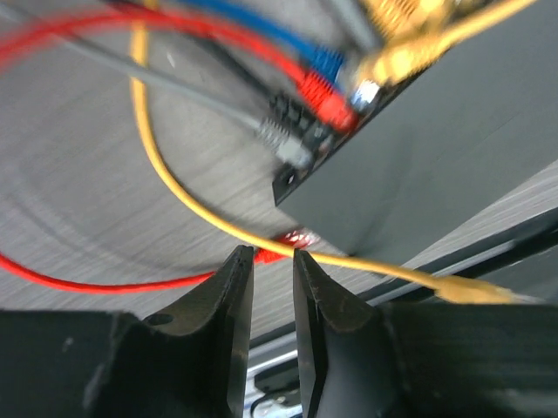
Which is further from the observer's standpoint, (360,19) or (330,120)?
(330,120)

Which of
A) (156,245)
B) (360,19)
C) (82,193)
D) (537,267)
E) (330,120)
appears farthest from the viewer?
(537,267)

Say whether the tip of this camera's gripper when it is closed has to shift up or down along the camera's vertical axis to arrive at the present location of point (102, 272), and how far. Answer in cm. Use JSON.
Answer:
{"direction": "down", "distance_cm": 2.6}

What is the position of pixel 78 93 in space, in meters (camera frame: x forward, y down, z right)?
(0.172, -0.060, -0.102)

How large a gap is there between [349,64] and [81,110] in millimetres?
141

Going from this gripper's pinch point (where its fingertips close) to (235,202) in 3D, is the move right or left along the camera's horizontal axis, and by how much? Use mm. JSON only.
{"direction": "left", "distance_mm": 25}

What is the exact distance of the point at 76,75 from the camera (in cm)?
16.7

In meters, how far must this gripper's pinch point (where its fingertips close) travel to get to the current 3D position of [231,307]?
0.07

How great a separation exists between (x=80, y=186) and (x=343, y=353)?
0.21m

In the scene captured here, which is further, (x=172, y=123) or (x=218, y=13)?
(x=172, y=123)

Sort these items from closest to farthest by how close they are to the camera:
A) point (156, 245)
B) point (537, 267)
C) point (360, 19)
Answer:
point (360, 19)
point (156, 245)
point (537, 267)

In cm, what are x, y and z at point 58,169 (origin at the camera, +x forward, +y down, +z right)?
(19.7, -2.4, -12.8)

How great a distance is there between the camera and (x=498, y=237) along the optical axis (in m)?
0.26

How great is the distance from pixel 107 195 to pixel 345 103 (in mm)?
151

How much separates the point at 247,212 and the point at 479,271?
0.659 ft

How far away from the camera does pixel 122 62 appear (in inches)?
6.42

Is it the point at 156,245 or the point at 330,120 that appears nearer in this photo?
the point at 330,120

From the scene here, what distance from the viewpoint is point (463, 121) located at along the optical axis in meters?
0.17

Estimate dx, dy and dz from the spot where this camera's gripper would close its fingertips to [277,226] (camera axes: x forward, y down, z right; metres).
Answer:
(0.084, -0.007, 0.002)

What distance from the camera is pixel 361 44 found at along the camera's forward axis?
15.2 cm

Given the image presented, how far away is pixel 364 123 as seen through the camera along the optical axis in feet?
0.54

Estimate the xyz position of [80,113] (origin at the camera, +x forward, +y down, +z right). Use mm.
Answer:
(178, -51, -105)

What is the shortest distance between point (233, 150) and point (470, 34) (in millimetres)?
126

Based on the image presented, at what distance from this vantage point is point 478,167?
185 millimetres

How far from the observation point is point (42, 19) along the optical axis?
5.99 inches

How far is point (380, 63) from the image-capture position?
0.14 metres

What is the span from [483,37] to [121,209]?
214 mm
